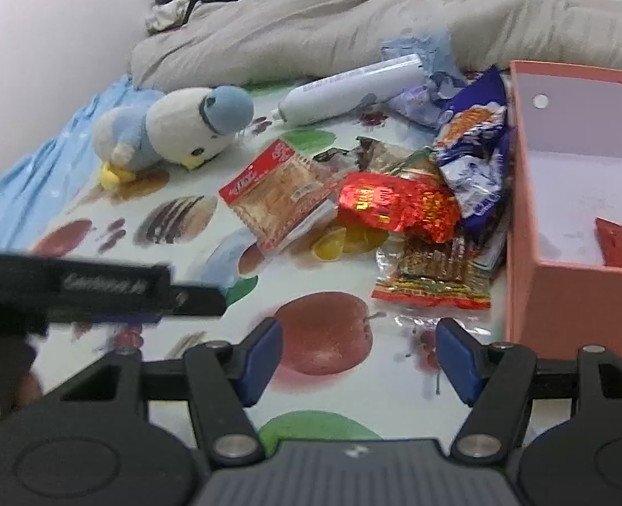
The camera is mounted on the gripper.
Is the white tube at (352, 88) farther from the camera than the red foil pack at (397, 205)?
Answer: Yes
Is the blue bag at (475, 144) less than 20 centimetres from the camera?
Answer: No
Checking: how far is the spot at (547, 266) from my camera right now, in centimeters? Tell me briefly.
Answer: It's about 17.0 centimetres away.
